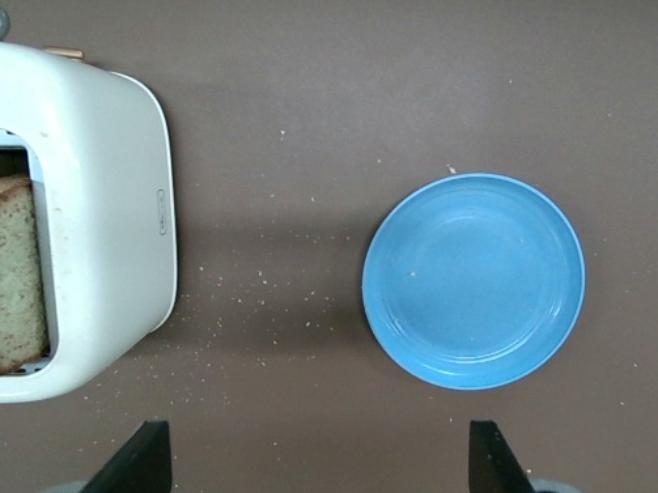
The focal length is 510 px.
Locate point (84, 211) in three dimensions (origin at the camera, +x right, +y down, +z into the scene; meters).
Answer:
(-0.146, -0.021, 0.309)

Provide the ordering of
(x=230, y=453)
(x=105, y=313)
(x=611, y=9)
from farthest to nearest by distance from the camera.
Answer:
(x=230, y=453) → (x=611, y=9) → (x=105, y=313)

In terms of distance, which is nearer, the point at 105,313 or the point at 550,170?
the point at 105,313

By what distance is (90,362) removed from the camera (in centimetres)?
33.0

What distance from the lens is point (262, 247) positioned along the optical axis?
46.9cm

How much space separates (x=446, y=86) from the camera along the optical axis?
0.440 metres

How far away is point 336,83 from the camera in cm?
44.2

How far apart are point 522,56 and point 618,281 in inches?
8.99

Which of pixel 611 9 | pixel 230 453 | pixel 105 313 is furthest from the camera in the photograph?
pixel 230 453

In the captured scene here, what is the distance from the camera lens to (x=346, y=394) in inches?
19.39

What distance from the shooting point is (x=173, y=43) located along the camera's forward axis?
0.439 meters

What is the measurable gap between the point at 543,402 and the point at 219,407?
31.8cm

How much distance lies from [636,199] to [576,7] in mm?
181

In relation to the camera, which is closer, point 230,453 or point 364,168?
point 364,168

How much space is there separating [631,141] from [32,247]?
48.0 cm

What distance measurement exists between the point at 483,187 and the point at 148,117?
28.5 cm

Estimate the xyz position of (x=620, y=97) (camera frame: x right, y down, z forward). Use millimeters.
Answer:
(261, -134, 437)

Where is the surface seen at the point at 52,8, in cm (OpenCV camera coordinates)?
(-23.4, -20.2, 43.6)

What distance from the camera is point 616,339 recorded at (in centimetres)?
47.7

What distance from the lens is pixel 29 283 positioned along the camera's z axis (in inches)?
12.11

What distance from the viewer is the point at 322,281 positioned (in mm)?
473

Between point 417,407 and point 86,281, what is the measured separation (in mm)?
324

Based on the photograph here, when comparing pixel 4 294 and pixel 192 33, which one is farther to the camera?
pixel 192 33
